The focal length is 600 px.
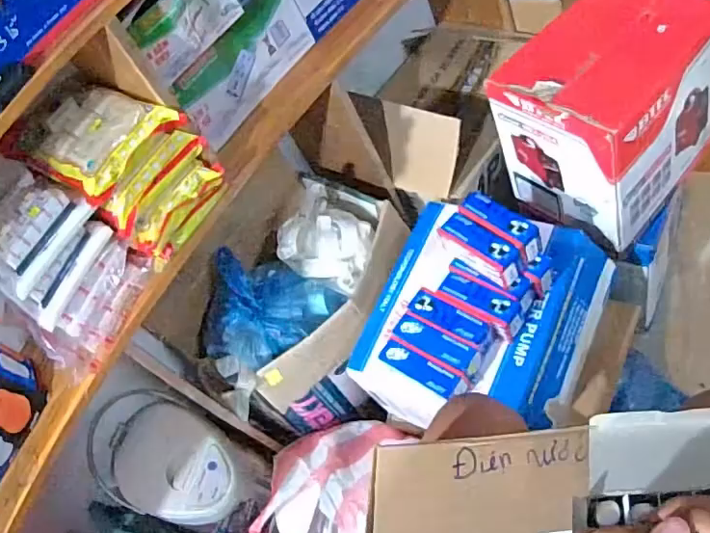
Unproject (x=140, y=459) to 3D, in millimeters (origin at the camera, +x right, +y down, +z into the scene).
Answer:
(-364, 313, 905)

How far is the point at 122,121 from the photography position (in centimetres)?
65.4

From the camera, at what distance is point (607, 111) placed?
698 millimetres

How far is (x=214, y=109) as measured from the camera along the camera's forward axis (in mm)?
804

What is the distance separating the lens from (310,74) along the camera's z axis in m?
0.876

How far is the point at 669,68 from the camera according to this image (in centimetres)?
72.6

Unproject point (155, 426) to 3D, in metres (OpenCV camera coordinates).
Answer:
(-0.342, 0.262, 0.936)

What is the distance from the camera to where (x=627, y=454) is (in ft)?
1.120

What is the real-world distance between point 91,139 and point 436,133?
0.554 m

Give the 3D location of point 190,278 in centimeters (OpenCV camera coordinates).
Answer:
(-29.1, 2.0, 101.6)

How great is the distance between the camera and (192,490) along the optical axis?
2.799 feet

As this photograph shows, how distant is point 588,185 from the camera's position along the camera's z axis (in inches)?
31.44

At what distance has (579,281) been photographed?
0.816m
